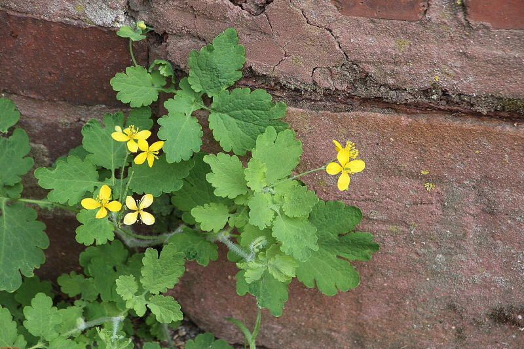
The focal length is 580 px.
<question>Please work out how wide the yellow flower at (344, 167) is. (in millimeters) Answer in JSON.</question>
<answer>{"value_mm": 21}</answer>
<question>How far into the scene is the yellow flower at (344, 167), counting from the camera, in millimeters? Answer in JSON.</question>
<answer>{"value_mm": 308}</answer>
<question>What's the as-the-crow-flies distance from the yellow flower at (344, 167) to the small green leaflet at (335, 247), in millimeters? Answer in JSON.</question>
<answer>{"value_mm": 58}</answer>
